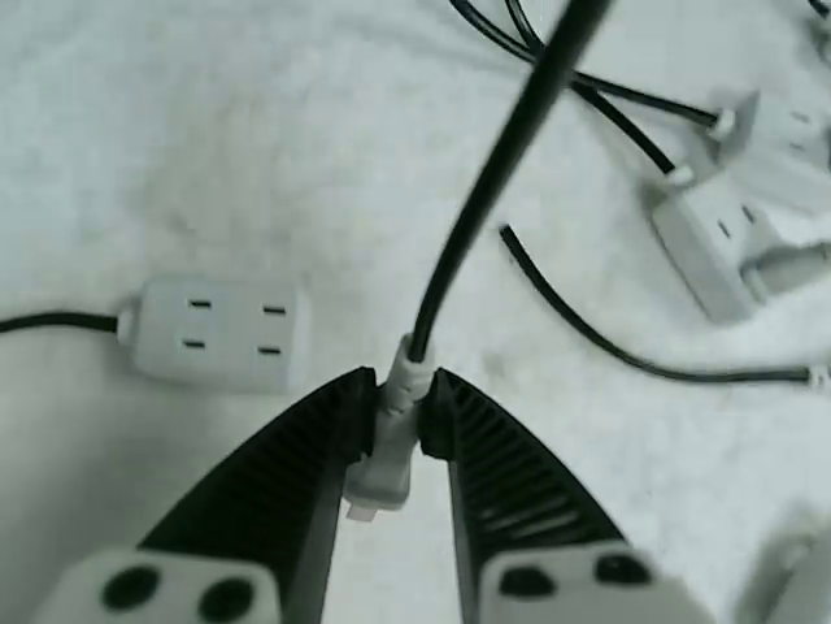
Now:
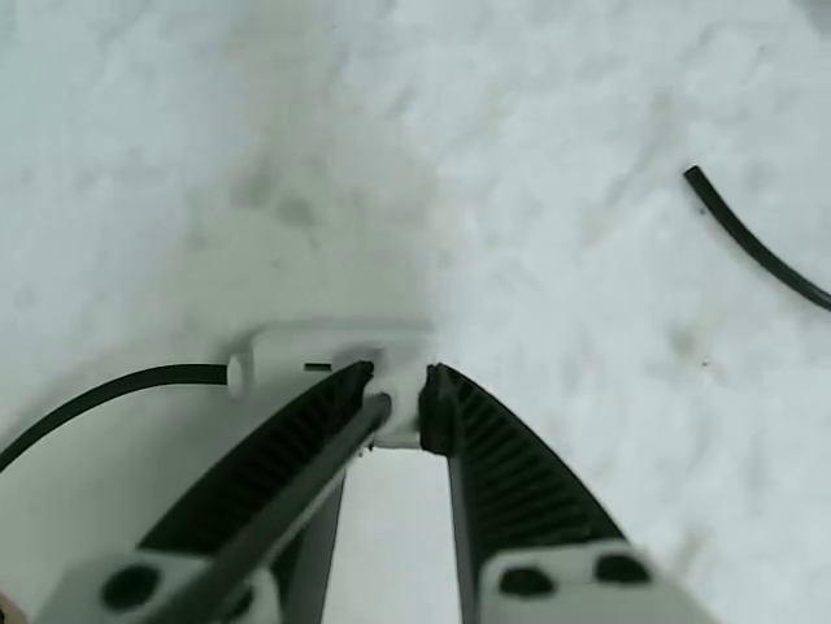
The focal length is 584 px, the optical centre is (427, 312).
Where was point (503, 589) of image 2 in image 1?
on the gripper
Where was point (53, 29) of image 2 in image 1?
[36, 155]
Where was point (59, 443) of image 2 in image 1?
out of view
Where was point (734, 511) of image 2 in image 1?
hidden
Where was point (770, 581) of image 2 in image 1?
hidden
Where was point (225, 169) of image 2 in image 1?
[148, 264]
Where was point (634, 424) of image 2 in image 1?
hidden
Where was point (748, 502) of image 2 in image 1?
hidden
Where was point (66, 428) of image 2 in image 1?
out of view
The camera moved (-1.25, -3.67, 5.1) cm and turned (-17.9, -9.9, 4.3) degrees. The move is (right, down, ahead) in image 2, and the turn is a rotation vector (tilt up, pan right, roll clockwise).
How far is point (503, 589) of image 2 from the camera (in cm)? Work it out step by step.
In image 1: it moves with the camera, so can't triangulate
Depth ~ 7.5 cm
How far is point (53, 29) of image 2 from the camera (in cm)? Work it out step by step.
In image 1: (36, 155)
Lens distortion: small
Without the rotation = (36, 155) rotated by (17.9, 9.9, -4.3) degrees = (112, -8)
Parallax in x = 112 - 53 = 59 px
Pixels from centre = 112 - 427 = -315 px
Depth = (focal length * move right - pixels from centre * move ahead) / parallax = (584 * (-1.25) - (-315) * 5.1) / 59 = (-730 - (-1606.5)) / 59 = 876.5 / 59 = 14.9 cm
